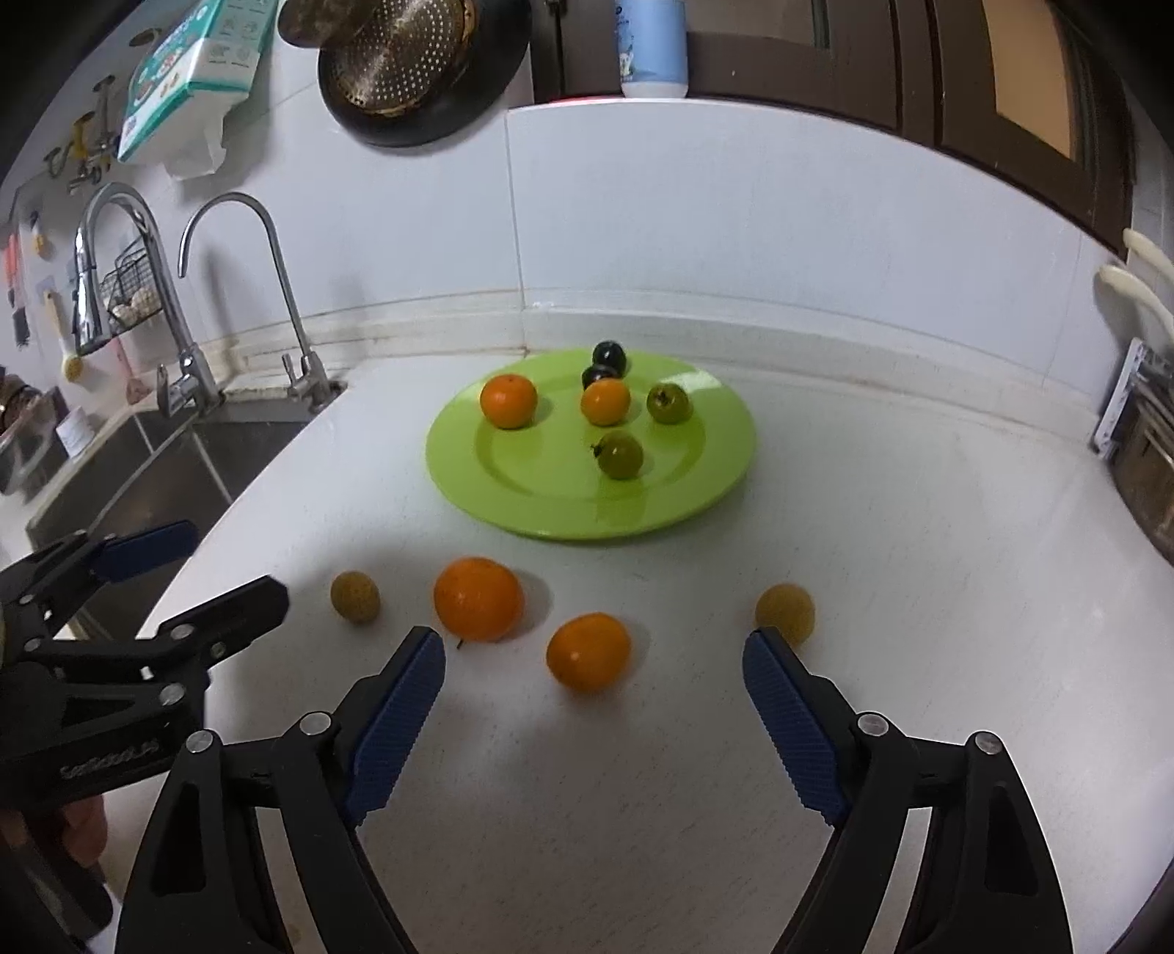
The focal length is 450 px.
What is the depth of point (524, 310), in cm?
40.0
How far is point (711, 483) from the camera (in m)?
0.24
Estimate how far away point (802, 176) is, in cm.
26.7
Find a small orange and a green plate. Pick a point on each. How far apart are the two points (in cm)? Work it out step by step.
Small orange: pixel (587, 650), depth ≈ 16.4 cm
Green plate: pixel (513, 505), depth ≈ 24.2 cm
Difference in the image plane ≈ 6.8 cm
Depth difference = 24.2 - 16.4 = 7.8 cm
Straight-line distance = sqrt(difference in the image plane^2 + depth difference^2) = sqrt(6.8^2 + 7.8^2) = 10.3 cm
